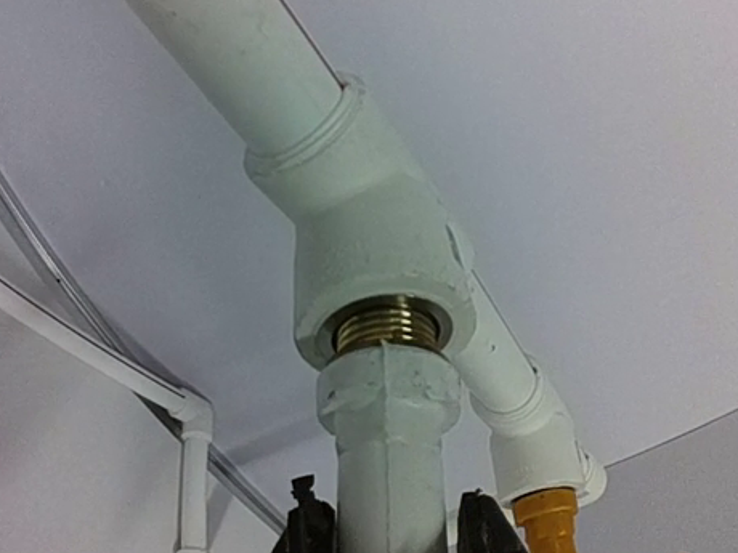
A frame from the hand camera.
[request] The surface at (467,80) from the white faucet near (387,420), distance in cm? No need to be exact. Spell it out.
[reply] thirty-five centimetres
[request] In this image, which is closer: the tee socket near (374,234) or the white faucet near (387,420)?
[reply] the white faucet
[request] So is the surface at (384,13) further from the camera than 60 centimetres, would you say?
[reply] no
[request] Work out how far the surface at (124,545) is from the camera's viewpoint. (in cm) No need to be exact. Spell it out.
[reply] forty-three centimetres
